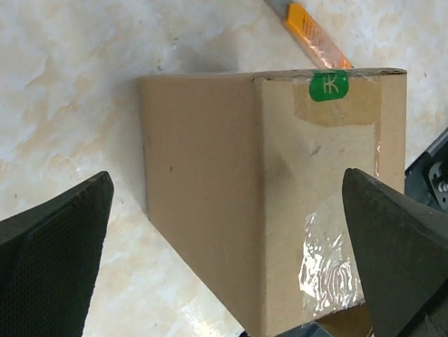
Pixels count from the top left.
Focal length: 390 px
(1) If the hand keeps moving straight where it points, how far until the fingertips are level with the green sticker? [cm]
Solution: Around 4.3 cm
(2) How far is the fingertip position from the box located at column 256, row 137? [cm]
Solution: Around 2.2 cm
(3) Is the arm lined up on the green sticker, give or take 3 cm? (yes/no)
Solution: No
